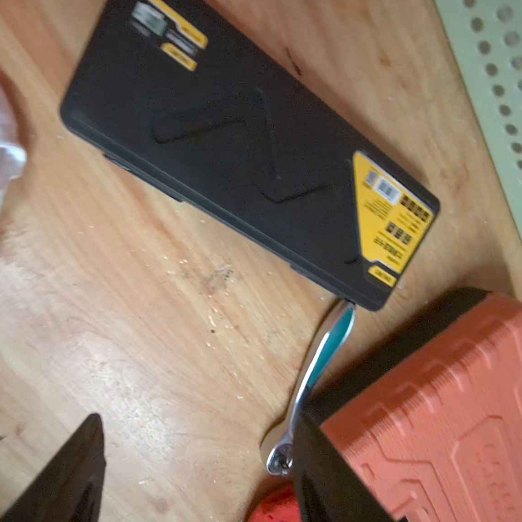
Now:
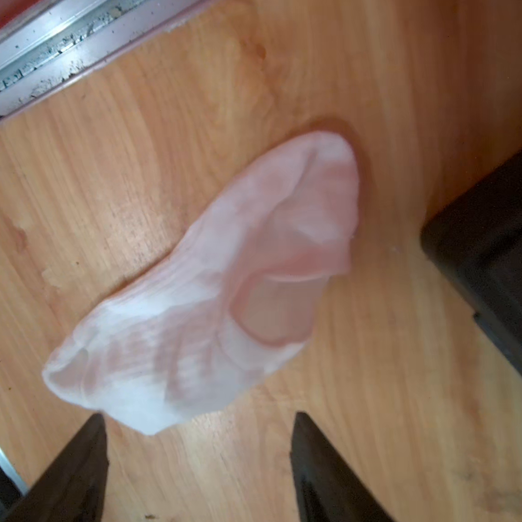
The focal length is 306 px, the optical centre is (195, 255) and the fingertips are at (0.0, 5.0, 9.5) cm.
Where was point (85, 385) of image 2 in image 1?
out of view
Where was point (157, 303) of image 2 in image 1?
out of view
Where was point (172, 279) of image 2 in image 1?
out of view
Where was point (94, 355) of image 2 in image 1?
out of view
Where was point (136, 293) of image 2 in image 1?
out of view
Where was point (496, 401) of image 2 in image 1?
[169, 215]
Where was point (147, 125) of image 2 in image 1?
out of view
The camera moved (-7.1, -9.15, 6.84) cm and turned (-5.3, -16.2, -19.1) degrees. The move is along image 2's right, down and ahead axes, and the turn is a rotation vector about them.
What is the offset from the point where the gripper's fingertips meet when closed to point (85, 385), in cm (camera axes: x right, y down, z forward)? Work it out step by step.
Match in image 1: out of view, so can't triangulate
Depth ~ 12.4 cm
Right of the camera ~ -4.5 cm
Down from the camera ~ 5.0 cm
Offset = (right, down, depth) - fingertips = (-4.5, 5.0, 12.4) - (0.0, 5.0, 9.5) = (-4.5, 0.0, 2.9) cm
Between the fingers? no
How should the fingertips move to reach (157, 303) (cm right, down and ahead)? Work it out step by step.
Match in image 1: out of view, so can't triangulate
Depth ~ 11.7 cm
Right of the camera = (x - centre x) * depth / focal length = (157 - 195) * 11.7 / 306 = -1.5 cm
Down from the camera = (y - centre y) * depth / focal length = (303 - 255) * 11.7 / 306 = 1.8 cm
Offset = (right, down, depth) - fingertips = (-1.5, 1.8, 11.7) - (0.0, 5.0, 9.5) = (-1.5, -3.2, 2.2) cm
Between the fingers? no
